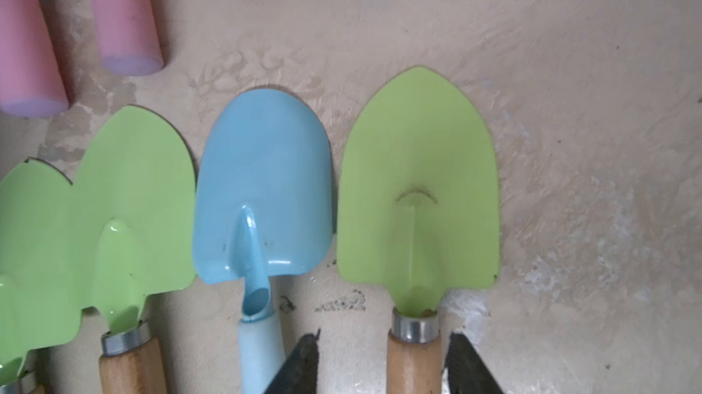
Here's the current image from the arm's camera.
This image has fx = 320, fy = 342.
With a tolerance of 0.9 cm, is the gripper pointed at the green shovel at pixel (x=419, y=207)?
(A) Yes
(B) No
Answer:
B
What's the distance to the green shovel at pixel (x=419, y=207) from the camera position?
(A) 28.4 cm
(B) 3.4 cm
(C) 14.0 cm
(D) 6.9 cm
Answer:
C
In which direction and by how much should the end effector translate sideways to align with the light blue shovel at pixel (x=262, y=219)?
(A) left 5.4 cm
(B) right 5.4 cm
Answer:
A
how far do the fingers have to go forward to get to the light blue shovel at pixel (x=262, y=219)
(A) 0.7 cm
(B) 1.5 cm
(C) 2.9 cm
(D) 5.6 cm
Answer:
D
